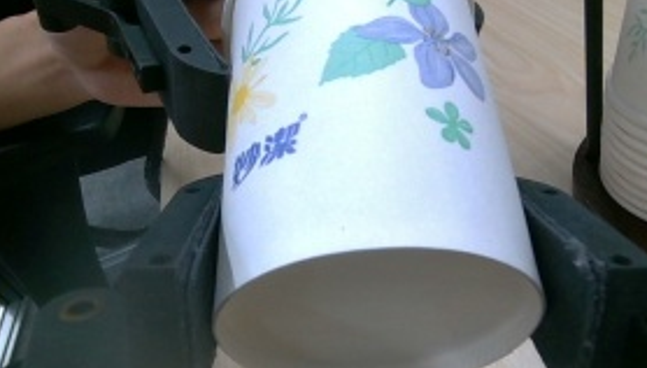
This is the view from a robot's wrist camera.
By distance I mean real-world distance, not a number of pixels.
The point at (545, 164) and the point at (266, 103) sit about 22 centimeters from each other.
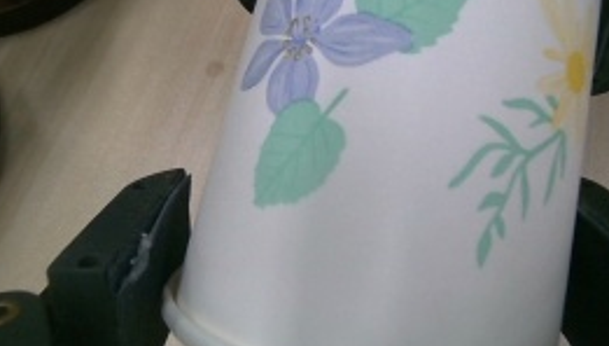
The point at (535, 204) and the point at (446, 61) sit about 2 centimeters from each other.
